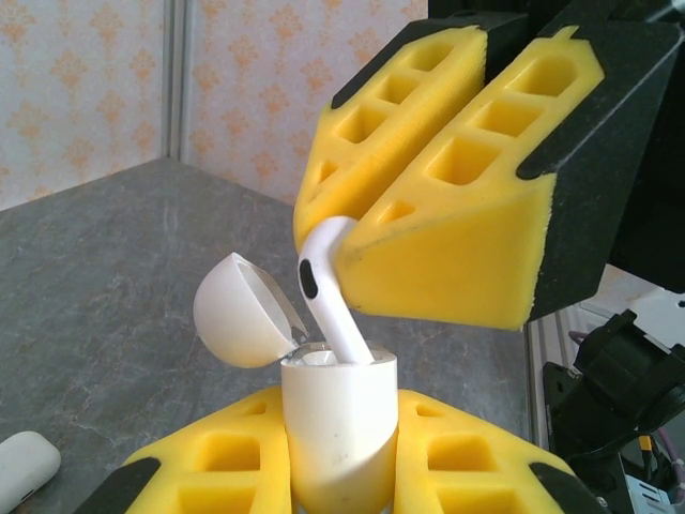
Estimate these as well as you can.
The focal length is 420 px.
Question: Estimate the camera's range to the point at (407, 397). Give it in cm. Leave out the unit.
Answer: 8.3

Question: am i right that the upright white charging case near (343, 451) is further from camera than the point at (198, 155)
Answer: no

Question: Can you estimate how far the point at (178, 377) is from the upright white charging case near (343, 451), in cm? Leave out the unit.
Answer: 37.7

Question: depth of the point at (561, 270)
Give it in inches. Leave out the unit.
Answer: 3.2

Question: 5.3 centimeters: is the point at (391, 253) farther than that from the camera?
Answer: yes

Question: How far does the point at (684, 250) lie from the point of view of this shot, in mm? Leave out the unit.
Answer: 101

